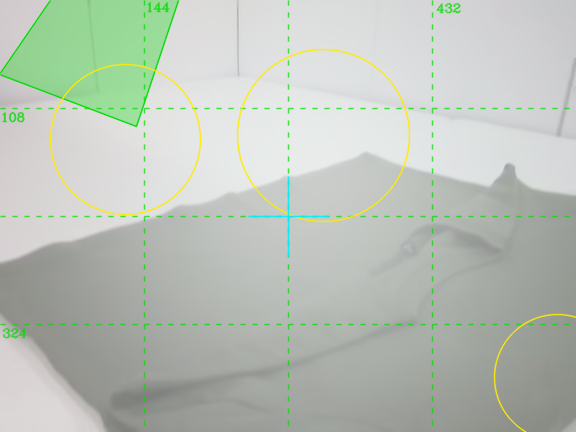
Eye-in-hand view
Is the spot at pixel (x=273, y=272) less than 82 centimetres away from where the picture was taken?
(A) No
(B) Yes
(B)
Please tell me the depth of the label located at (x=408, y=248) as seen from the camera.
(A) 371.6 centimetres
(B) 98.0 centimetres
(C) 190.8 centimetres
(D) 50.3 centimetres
(D)
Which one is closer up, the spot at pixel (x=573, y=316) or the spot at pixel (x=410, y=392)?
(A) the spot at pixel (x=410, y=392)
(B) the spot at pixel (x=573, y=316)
(A)
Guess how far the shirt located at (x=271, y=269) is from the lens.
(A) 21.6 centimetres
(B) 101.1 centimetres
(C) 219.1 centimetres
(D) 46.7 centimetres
(D)
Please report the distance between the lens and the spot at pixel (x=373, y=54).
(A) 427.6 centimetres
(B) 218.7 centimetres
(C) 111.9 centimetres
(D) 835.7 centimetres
(C)
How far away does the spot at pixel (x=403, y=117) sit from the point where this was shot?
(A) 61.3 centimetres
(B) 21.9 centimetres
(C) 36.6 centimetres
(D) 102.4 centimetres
(D)
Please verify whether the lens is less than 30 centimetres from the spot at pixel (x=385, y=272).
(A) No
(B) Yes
(A)
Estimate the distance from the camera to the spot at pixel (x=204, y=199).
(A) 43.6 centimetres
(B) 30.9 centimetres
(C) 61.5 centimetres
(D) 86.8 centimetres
(C)
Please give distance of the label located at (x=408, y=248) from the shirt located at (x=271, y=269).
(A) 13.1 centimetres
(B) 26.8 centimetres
(A)
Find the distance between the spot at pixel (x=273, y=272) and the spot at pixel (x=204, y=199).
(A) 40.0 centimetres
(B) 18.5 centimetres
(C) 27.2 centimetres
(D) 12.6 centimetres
(B)
